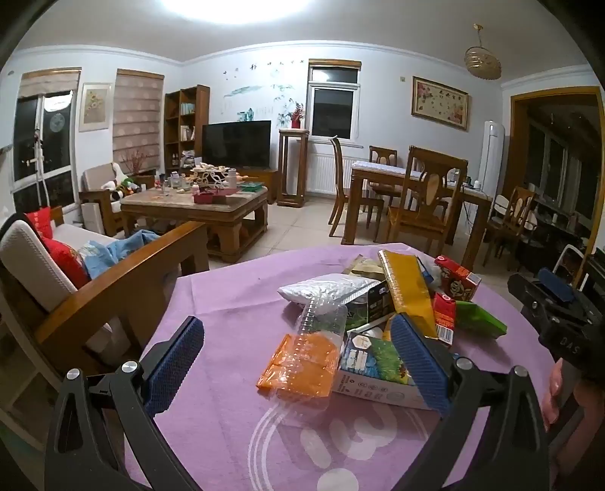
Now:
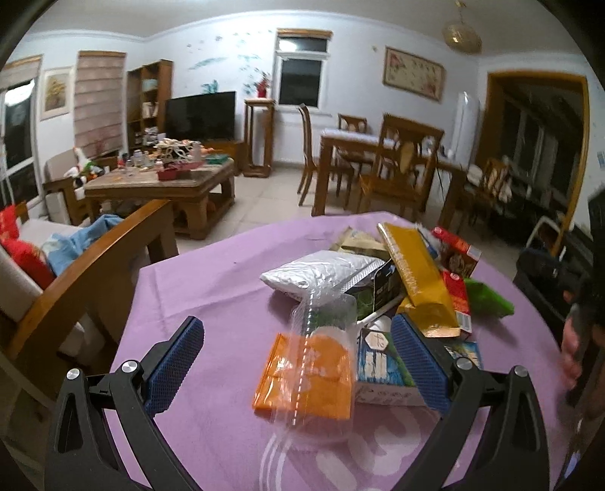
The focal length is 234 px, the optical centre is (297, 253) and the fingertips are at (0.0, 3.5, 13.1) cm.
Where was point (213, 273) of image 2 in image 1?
[240, 285]
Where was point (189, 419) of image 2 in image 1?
[204, 390]
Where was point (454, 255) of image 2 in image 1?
[455, 281]
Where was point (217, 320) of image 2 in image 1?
[239, 322]
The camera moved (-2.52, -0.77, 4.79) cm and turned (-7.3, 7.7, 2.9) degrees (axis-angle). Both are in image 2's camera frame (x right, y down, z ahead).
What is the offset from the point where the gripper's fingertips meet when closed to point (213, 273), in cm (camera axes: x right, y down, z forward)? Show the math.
In image 1: (240, 285)
Lens distortion: too large to triangulate
Depth ≈ 25.5 cm
Right of the camera ≈ -9.5 cm
Down from the camera ≈ 2.2 cm
Offset = (right, down, depth) − fingertips = (-9.5, 2.2, 25.5) − (0.0, 3.5, 13.1) = (-9.5, -1.3, 12.4) cm
If I closed now, would that point be between the fingertips? no
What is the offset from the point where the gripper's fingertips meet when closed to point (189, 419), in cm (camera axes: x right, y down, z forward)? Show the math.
In image 1: (204, 390)
Lens distortion: too large to triangulate
Depth ≈ 12.3 cm
Right of the camera ≈ -7.7 cm
Down from the camera ≈ 11.9 cm
Offset = (right, down, depth) − fingertips = (-7.7, 11.9, 12.3) − (0.0, 3.5, 13.1) = (-7.7, 8.4, -0.8) cm
If I closed now, would that point be between the fingertips? no
